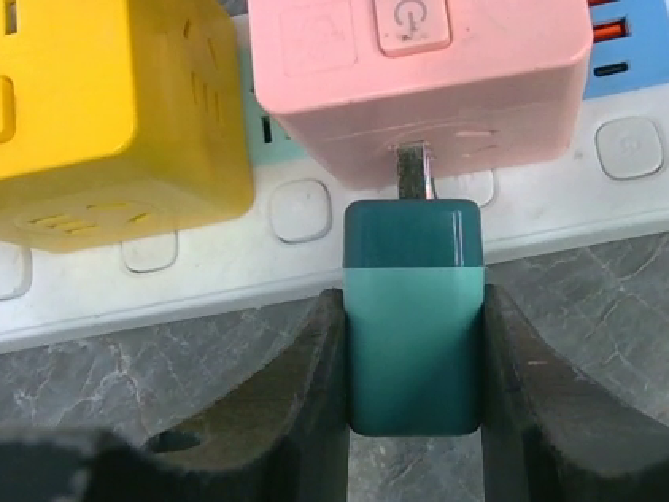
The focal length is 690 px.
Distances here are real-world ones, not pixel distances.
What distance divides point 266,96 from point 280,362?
0.155ft

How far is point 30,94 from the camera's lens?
136 millimetres

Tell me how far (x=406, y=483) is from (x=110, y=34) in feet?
0.440

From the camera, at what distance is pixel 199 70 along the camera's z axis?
0.163 meters

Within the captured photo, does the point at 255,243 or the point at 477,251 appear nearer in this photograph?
the point at 477,251

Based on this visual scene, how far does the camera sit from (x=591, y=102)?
6.57 inches

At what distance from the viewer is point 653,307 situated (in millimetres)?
179

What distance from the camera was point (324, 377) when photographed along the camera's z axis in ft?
0.333

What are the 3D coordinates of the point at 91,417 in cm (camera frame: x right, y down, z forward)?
(-7.1, 4.9, 21.8)

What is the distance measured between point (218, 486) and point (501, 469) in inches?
2.21

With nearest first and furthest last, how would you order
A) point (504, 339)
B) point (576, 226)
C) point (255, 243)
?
point (504, 339)
point (576, 226)
point (255, 243)

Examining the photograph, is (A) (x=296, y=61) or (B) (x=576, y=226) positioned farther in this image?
(B) (x=576, y=226)

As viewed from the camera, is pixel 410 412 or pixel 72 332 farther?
pixel 72 332

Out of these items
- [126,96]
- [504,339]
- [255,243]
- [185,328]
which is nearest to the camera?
[504,339]

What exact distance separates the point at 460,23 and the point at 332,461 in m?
0.075

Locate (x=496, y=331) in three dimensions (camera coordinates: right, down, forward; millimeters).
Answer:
(27, 13, 113)

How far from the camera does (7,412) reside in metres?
0.226

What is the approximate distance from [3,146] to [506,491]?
10.9cm

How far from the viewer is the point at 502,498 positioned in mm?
90

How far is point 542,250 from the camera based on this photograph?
174 millimetres

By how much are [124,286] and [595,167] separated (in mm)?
126

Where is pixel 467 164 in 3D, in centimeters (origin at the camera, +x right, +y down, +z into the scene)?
(3.3, -2.1, 16.4)

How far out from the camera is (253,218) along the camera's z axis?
0.602 ft
